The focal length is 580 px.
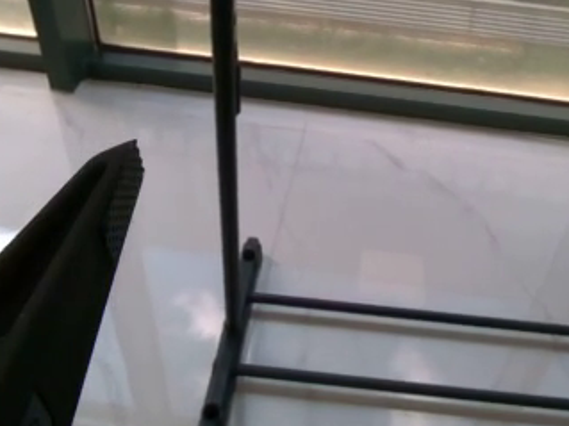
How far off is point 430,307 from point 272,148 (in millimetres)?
543

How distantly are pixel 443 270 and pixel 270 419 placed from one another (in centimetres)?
44.5

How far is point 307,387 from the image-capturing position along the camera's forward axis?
0.95 metres

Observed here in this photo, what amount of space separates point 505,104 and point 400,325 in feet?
2.42

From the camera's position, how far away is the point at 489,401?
0.92 metres

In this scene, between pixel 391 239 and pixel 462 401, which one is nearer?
pixel 462 401

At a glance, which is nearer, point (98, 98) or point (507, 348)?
point (507, 348)

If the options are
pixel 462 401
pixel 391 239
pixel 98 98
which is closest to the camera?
pixel 462 401

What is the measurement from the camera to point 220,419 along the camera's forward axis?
860mm

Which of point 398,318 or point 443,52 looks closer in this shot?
point 398,318

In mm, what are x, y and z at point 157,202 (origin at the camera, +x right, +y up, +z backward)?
(-266, 24, -1240)

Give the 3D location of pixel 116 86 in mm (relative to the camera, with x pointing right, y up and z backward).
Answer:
(-445, 337, -1548)

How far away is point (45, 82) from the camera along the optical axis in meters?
1.55

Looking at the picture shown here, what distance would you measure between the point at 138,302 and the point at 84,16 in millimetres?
833

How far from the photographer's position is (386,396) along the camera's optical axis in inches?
37.12

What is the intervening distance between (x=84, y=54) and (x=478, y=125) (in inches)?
41.25

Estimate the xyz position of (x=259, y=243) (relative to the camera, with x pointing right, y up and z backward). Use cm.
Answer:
(-4.7, -5.7, -111.8)

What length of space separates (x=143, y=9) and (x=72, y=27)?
18.2 cm

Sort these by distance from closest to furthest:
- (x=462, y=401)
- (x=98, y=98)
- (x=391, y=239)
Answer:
(x=462, y=401), (x=391, y=239), (x=98, y=98)

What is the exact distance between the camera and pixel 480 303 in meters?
1.08

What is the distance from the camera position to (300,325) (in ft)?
3.40

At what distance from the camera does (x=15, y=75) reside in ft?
5.12

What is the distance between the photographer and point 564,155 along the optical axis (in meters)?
1.40
